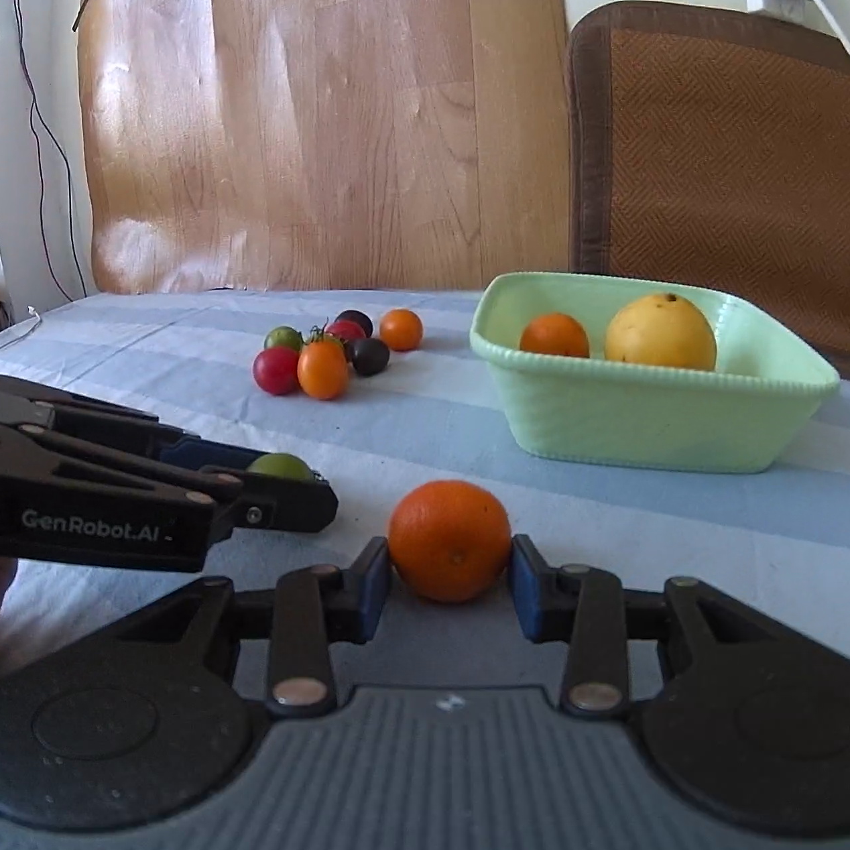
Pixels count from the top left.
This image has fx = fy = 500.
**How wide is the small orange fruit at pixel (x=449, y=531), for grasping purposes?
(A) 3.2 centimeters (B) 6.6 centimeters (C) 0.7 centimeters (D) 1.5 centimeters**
A

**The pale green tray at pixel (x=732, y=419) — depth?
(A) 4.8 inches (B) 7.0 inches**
B

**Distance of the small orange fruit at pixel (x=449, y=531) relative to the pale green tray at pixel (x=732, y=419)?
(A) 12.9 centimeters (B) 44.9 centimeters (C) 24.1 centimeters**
A

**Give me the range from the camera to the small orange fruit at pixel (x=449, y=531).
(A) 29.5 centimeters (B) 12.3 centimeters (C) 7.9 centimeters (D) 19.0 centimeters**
B

